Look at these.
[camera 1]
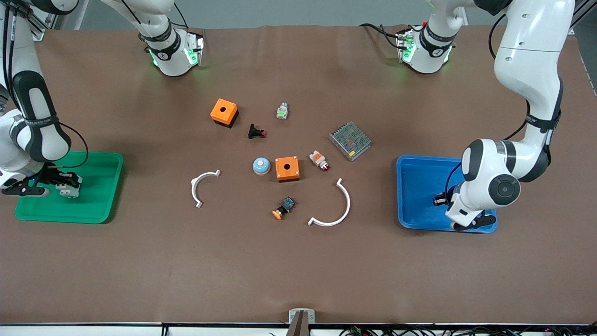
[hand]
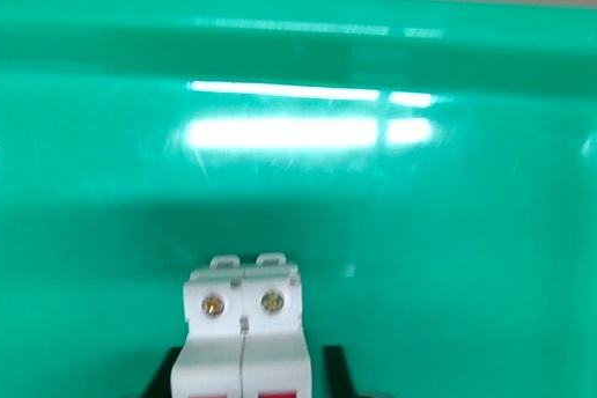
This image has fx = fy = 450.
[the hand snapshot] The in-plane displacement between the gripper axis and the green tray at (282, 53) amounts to 1.0cm right and 11.4cm up.
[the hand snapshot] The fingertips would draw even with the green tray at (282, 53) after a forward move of 1.0cm.
